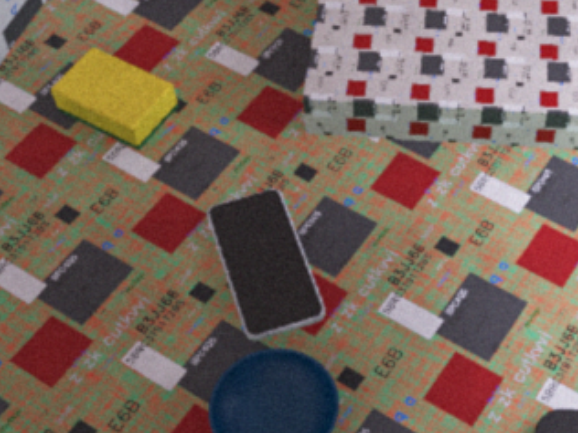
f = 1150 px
The sponge seen at <116, 97> is at a depth of 112.3 centimetres.
As far as I can tell, the phone seen at <266, 264> is 103.0 centimetres from the camera.
Of pixel <551, 415> and pixel <277, 209>, nearest the camera position is pixel <551, 415>.
Between pixel <449, 72> and pixel <509, 415>, the one that lies farther from the camera is pixel <449, 72>.
The distance from the camera to pixel <114, 97> is 112.3 centimetres.
The camera depth at pixel <97, 55> is 115.6 centimetres.
Measured from the camera, pixel <406, 88> is 107.6 centimetres away.
The phone seen at <266, 264> and pixel <551, 415> are 28.5 centimetres apart.
